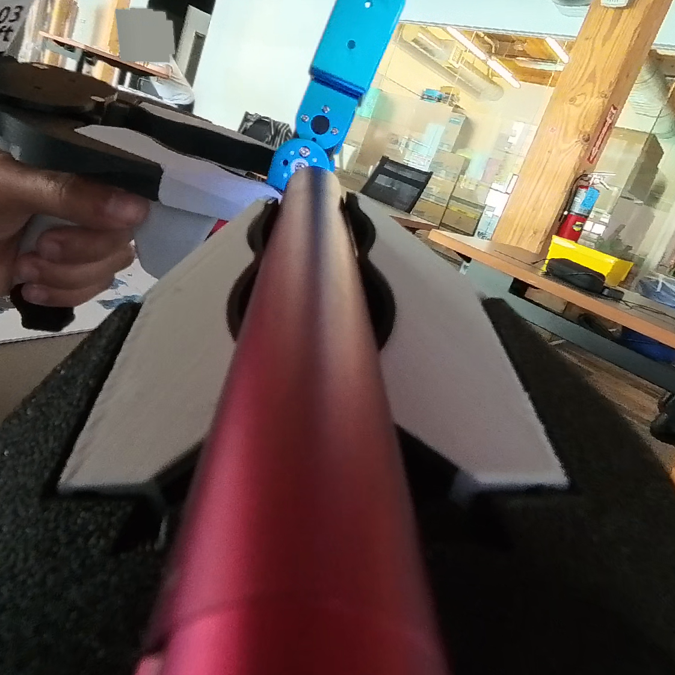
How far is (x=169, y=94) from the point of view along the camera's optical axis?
3.629m

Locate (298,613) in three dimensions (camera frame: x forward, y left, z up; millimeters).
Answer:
(46, 4, -22)

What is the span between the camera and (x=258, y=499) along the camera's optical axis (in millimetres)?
50

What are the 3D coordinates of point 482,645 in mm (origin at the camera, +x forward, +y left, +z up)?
(52, -13, -28)

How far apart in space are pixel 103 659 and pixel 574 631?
0.145 ft

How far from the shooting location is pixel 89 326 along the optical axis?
1.355 ft

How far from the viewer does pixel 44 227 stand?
0.208 metres

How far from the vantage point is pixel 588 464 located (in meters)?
0.071

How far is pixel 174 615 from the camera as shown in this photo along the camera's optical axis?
52mm

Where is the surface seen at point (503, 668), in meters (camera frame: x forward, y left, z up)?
(0.051, -0.015, -0.029)

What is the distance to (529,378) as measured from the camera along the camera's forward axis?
0.267 ft

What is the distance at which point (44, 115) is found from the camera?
0.177 metres

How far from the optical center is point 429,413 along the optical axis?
7.6cm
